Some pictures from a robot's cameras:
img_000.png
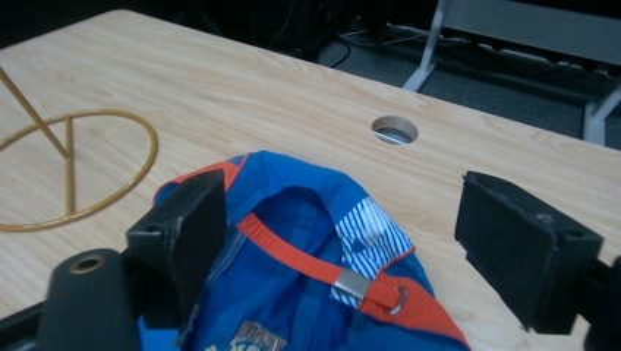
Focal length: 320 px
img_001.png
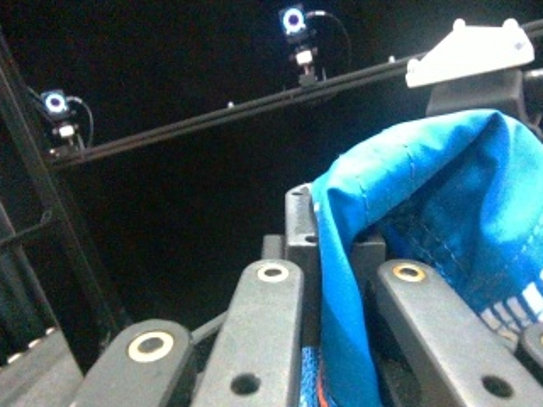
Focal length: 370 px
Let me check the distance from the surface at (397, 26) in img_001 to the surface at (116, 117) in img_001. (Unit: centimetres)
101.6cm
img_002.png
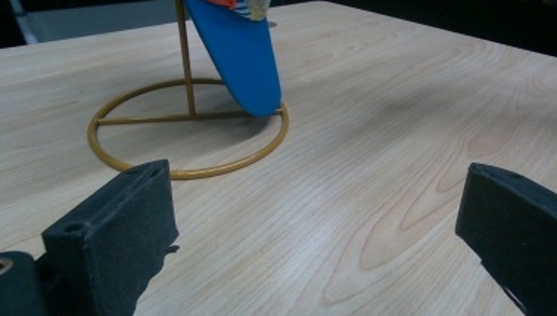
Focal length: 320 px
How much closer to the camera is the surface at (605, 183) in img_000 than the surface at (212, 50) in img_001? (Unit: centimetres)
91.1cm
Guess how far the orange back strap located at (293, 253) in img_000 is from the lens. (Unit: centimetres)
21.7cm
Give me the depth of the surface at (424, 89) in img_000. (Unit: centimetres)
152.8cm
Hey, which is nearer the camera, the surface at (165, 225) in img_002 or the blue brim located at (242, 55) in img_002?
the surface at (165, 225) in img_002
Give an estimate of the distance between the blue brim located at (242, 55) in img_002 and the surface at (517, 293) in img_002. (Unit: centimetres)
20.3cm
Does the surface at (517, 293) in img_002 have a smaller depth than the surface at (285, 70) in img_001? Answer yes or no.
yes
